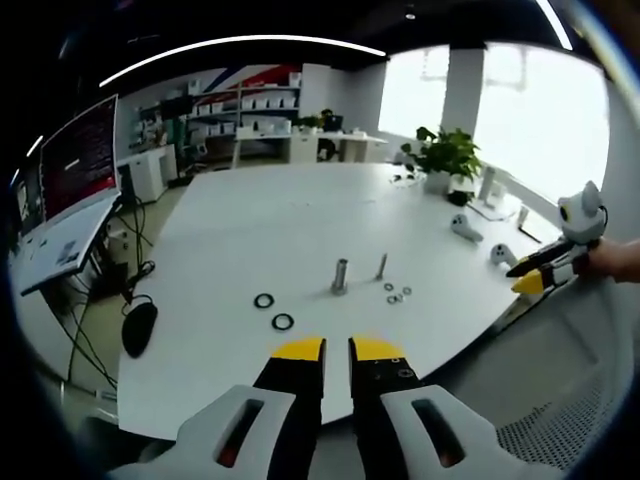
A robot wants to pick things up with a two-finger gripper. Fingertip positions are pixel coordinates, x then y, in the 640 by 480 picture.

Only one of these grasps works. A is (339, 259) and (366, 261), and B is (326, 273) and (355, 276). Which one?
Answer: B

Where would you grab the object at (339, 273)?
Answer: [[328, 274], [352, 276]]

